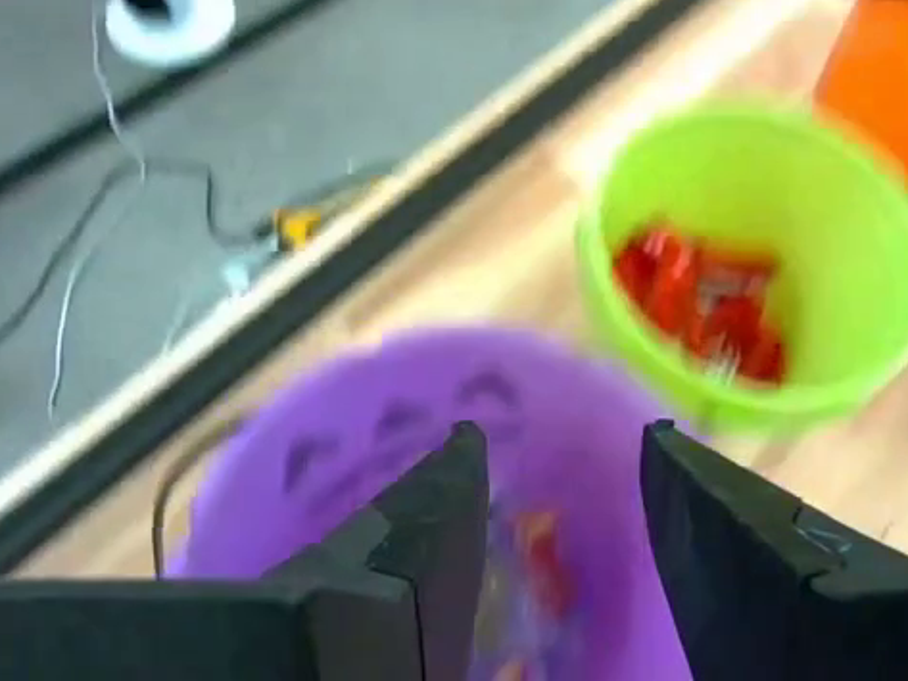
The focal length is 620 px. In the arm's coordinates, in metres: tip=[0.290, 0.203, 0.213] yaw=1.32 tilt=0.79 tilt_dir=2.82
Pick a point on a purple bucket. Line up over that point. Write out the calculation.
Purple bucket: at (333, 442)
Spot straight below the gripper: (504, 563)
Offset right in the image ≈ -0.071 m
Offset up in the image ≈ 0.038 m
Image right, in the arm's axes = (cos(yaw), sin(yaw)) = (cos(1.32), sin(1.32)) = (0.248, 0.969)
Image up, in the arm's axes = (-sin(yaw), cos(yaw)) = (-0.969, 0.248)
Move = offset right · image right + offset up · image up = -0.071 · (0.248, 0.969) + 0.038 · (-0.969, 0.248) = (-0.054, -0.059) m
Goal = tip + move = (0.290, 0.203) + (-0.054, -0.059) = (0.236, 0.144) m
Distance to move = √((-0.054)² + (-0.059)²) = 0.080 m
Lined up to begin with (within 0.02 m)? 0.080 ≥ 0.02, so no
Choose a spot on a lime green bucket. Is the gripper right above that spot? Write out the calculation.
Lime green bucket: at (745, 171)
Spot straight below the gripper: (504, 563)
Offset right in the image ≈ 0.118 m
Offset up in the image ≈ 0.181 m
Image right, in the arm's axes = (cos(yaw), sin(yaw)) = (cos(1.32), sin(1.32)) = (0.248, 0.969)
Image up, in the arm's axes = (-sin(yaw), cos(yaw)) = (-0.969, 0.248)
Move = offset right · image right + offset up · image up = 0.118 · (0.248, 0.969) + 0.181 · (-0.969, 0.248) = (-0.146, 0.159) m
Goal = tip + move = (0.290, 0.203) + (-0.146, 0.159) = (0.144, 0.362) m
Distance to move = √((-0.146)² + 0.159²) = 0.216 m
Lined up (within 0.02 m)? 0.216 ≥ 0.02, so no
